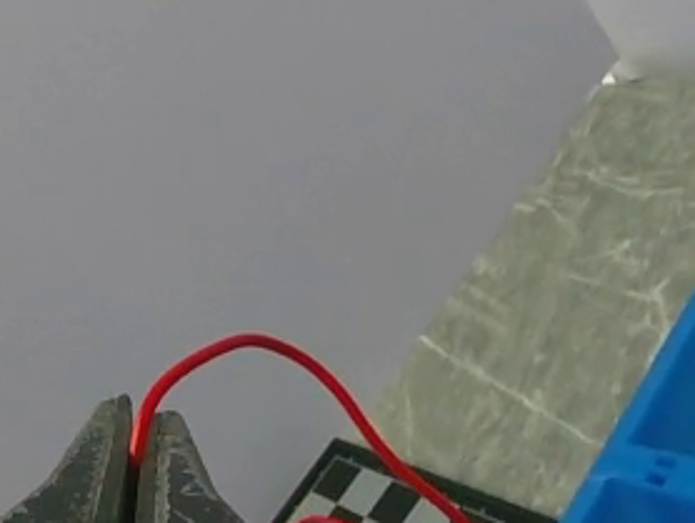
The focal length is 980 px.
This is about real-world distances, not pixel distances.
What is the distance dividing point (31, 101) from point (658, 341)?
0.476m

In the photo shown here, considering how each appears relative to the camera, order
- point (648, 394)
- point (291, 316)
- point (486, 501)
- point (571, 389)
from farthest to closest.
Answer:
point (291, 316) → point (571, 389) → point (486, 501) → point (648, 394)

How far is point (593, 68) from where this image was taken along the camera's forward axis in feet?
3.327

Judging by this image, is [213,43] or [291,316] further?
[291,316]

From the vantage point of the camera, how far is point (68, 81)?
0.682 meters

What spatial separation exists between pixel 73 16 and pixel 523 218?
45.2 cm

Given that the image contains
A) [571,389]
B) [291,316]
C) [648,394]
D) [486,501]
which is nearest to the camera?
[648,394]

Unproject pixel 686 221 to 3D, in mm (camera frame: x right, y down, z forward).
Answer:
(259, -30, 812)

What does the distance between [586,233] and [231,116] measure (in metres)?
0.319

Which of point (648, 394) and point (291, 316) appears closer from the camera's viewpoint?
point (648, 394)

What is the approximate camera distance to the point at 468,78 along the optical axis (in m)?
0.915

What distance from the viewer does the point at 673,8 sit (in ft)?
3.120

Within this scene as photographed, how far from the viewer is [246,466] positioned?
790mm

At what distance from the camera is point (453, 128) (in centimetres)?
90.9

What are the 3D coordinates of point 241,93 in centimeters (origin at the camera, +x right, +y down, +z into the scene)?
(-8.4, -13.1, 77.0)

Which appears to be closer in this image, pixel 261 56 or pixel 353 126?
pixel 261 56

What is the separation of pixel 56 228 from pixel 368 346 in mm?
305

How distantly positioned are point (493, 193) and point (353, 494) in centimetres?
32.6

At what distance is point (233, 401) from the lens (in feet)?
2.558

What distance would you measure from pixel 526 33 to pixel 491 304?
0.866 feet

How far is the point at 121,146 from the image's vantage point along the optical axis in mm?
710

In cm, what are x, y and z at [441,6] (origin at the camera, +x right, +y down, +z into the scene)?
(7.8, -22.2, 89.0)

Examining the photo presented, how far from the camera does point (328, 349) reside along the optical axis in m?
0.837
